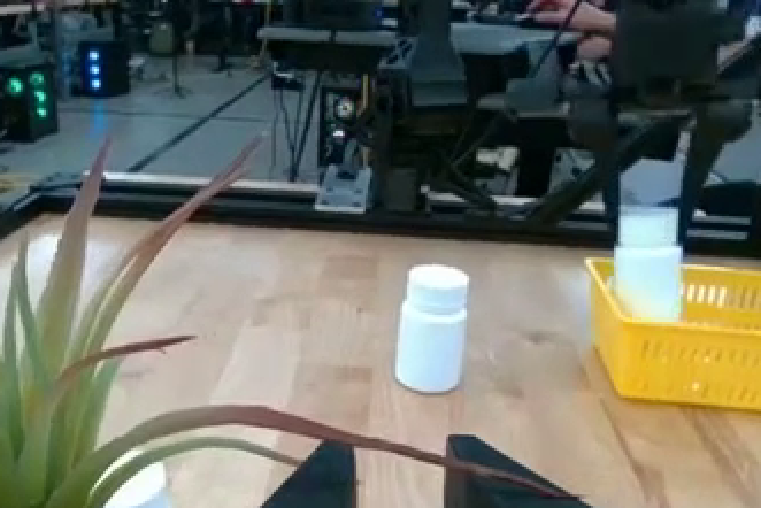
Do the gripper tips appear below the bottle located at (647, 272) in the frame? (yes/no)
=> Yes.
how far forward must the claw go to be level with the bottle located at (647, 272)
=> 36.4 centimetres.
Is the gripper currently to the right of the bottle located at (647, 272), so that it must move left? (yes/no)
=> No.
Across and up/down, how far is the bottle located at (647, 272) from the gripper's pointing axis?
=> Right: 19.5 centimetres, down: 7.2 centimetres.
